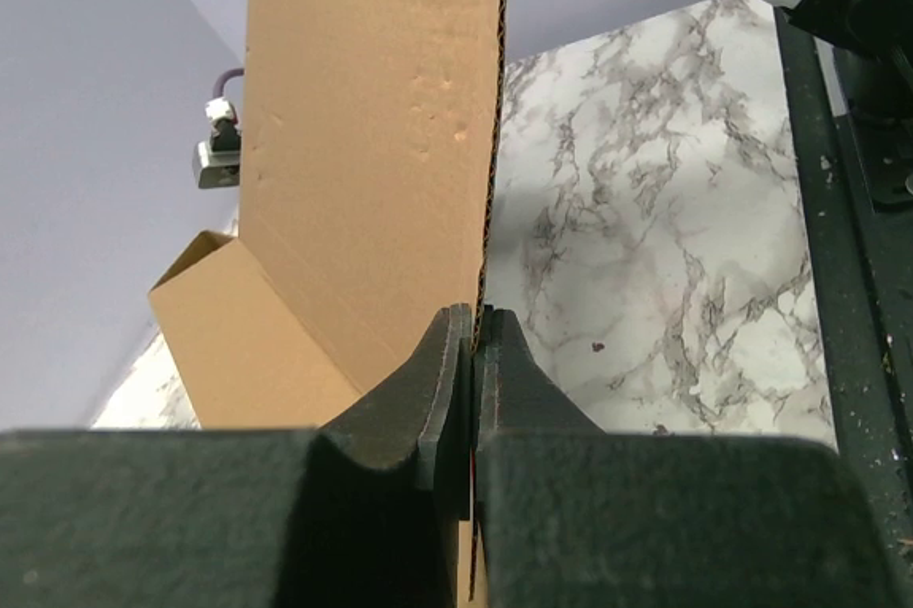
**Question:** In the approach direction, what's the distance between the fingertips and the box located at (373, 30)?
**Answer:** Approx. 106 mm.

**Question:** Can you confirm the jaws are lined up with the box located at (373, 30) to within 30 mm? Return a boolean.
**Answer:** False

